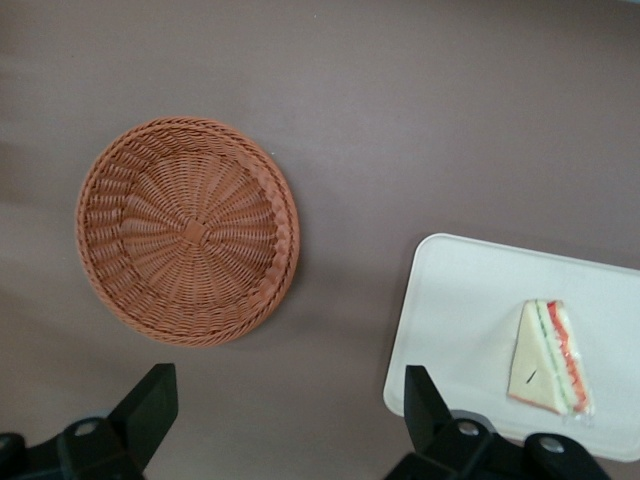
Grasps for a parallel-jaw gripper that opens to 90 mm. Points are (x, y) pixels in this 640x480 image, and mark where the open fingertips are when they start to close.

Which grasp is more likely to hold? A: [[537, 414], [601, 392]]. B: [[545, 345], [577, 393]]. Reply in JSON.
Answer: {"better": "A", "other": "finger_hits_object"}

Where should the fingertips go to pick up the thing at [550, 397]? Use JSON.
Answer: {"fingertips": [[534, 371], [595, 377]]}

